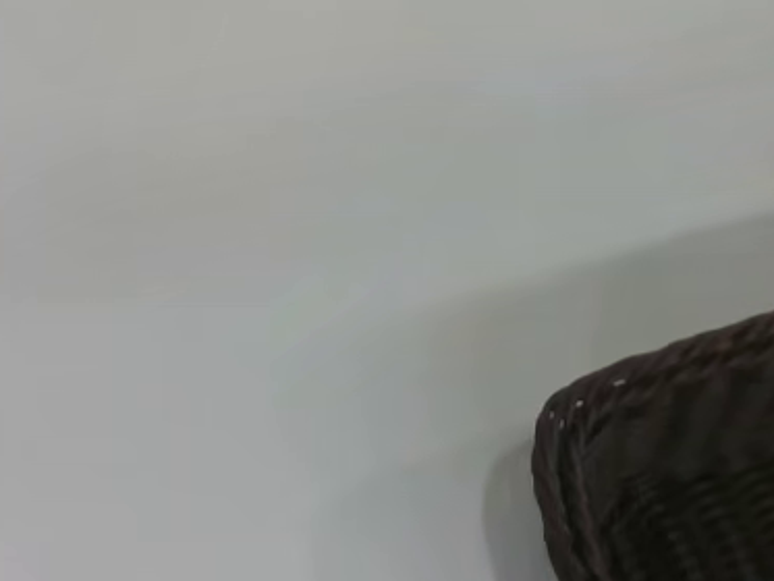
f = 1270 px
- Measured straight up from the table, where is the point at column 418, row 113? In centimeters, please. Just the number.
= 0.0
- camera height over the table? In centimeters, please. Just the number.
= 48.8
